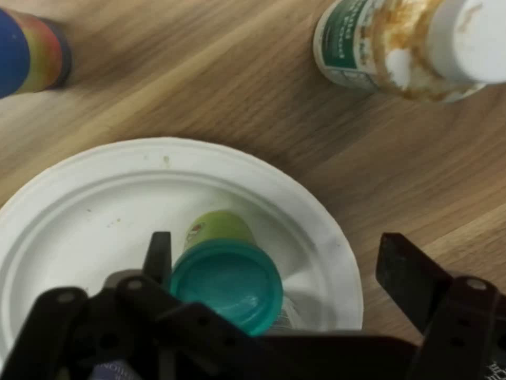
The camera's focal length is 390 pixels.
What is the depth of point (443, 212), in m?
0.218
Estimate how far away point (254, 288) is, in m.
0.157
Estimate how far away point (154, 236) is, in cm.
14.8
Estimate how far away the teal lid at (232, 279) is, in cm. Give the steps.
Real size ≈ 4.5 cm
Opposite edges: (183, 255), (281, 304)
Apparent size = √((281 − 183)² + (304 − 255)²) = 110 px
Depth = focal length × real size ÷ apparent size = 390 × 4.5 ÷ 110 = 16.0 cm
